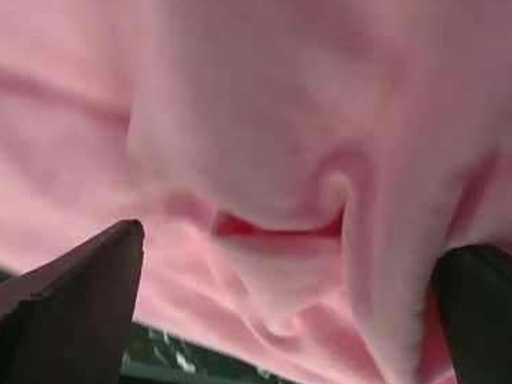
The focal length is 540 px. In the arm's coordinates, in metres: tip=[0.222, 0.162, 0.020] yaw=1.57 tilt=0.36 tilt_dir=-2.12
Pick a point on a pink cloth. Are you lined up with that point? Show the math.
Pink cloth: at (378, 46)
Going straight down, the gripper lands at: (284, 234)
Offset right in the picture: about 0.020 m
Offset up in the picture: about 0.058 m
Picture right, in the arm's axes = (cos(yaw), sin(yaw)) = (cos(1.57), sin(1.57)) = (0.001, 1.000)
Picture up, in the arm's axes = (-sin(yaw), cos(yaw)) = (-1.000, 0.001)
Move = offset right * picture right + offset up * picture up = 0.020 * (0.001, 1.000) + 0.058 * (-1.000, 0.001) = (-0.058, 0.020) m
Target = tip + move = (0.222, 0.162) + (-0.058, 0.020) = (0.164, 0.182) m
Distance to move = sqrt((-0.058)^2 + 0.020^2) = 0.061 m
Lined up (within 0.02 m)? 0.061 >= 0.02, so no
